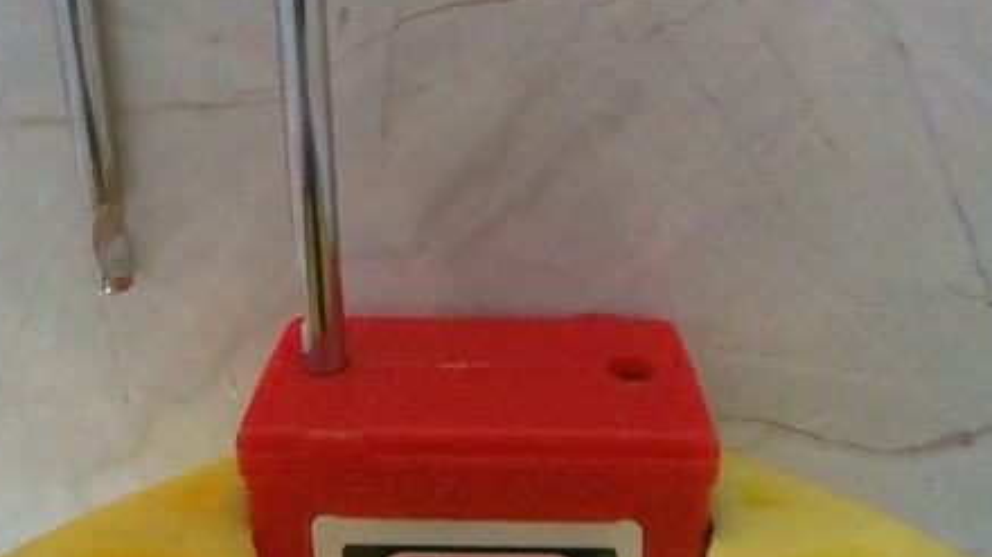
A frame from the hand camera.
- Suppose the picture is spun 180°: on which side of the silver shackle @ 303,80 does the red padlock @ 483,533 land, right or left?
- Left
- If a caption for this image read 'the red padlock @ 483,533 is on the right, the silver shackle @ 303,80 is on the left', would the caption contain an error?
- No
